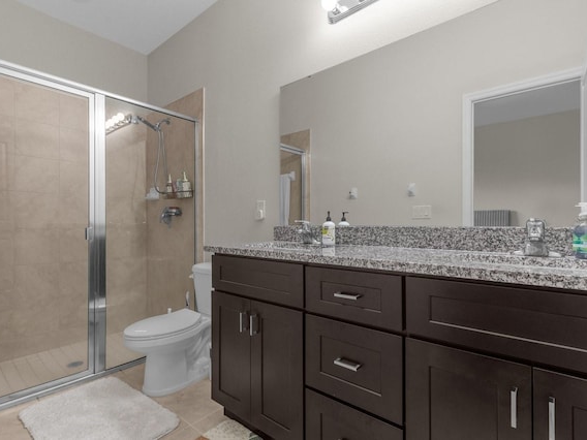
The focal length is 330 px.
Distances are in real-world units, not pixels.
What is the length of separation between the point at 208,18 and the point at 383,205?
209cm

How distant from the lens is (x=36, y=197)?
6.99 feet

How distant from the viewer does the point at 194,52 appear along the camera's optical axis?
2.69m

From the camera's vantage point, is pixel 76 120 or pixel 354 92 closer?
pixel 354 92

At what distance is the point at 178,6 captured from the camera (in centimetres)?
252

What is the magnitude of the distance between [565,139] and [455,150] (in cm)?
35

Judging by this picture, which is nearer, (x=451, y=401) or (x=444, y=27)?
(x=451, y=401)

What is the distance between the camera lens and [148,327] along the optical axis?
190cm

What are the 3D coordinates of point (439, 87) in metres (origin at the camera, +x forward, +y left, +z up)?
(1.46, -0.63, 0.58)

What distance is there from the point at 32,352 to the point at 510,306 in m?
2.71

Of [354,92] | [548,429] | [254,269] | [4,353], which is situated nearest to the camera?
[548,429]

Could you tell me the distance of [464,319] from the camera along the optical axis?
34.4 inches

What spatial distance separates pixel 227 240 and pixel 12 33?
2.18 m

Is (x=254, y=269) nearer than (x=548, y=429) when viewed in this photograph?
No

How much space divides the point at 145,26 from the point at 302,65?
164 cm

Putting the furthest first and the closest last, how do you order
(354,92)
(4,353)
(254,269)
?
(4,353), (354,92), (254,269)

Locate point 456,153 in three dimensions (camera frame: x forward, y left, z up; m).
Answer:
(1.41, -0.68, 0.28)

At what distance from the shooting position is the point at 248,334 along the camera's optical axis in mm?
1428

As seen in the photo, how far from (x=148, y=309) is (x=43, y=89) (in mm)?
1654

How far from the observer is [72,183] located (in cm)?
219

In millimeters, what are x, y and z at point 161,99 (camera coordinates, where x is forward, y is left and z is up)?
(3052, 1228, 1119)

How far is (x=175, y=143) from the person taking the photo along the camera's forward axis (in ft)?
8.70

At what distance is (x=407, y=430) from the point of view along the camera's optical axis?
972mm
